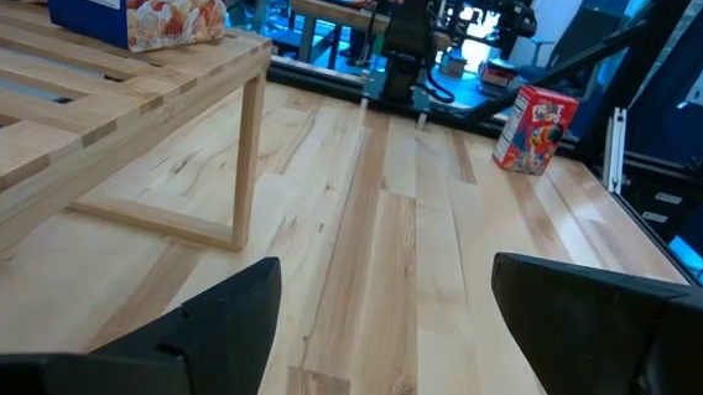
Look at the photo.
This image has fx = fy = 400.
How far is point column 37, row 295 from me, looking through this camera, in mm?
The camera is 258 millimetres from point column 37, row 295.

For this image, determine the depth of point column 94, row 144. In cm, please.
Estimated at 11.9 centimetres.

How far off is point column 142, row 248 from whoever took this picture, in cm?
It's roughly 31.6 centimetres from the lens.

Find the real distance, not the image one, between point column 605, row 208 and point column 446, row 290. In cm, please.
It comes to 39.2 centimetres.

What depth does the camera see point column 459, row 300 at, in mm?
The camera is 351 millimetres from point column 459, row 300.

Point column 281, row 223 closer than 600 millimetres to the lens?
Yes

